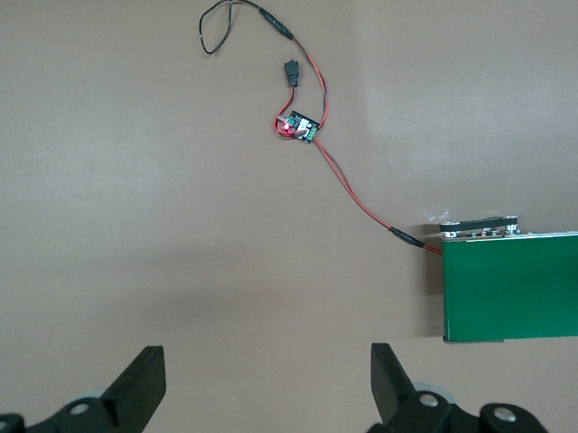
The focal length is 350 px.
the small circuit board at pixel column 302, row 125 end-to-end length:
2 inches
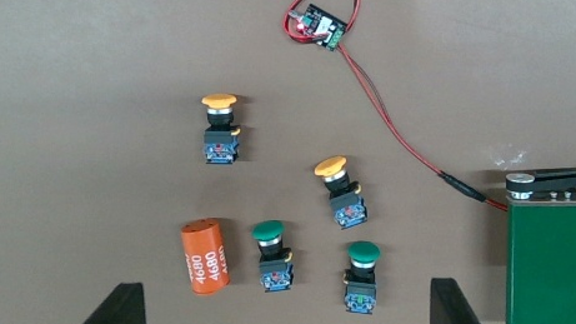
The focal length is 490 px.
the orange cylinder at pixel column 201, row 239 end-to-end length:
3 inches
